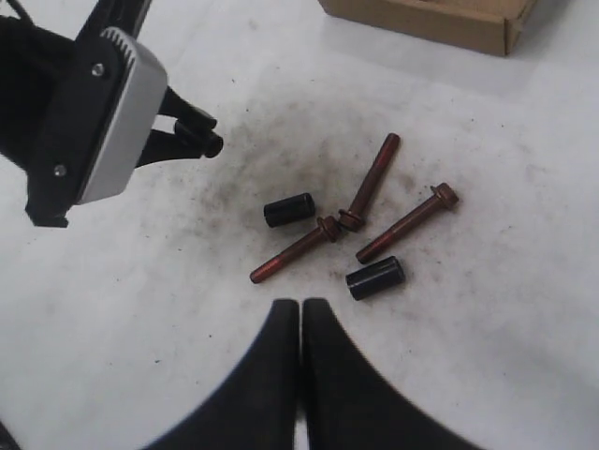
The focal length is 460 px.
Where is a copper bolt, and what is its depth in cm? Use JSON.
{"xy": [328, 232], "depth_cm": 31.2}
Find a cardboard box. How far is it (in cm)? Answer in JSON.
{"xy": [483, 25], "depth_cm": 29.1}
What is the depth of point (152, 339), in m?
0.355
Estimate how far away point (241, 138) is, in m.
0.380
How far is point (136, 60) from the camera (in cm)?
18.1
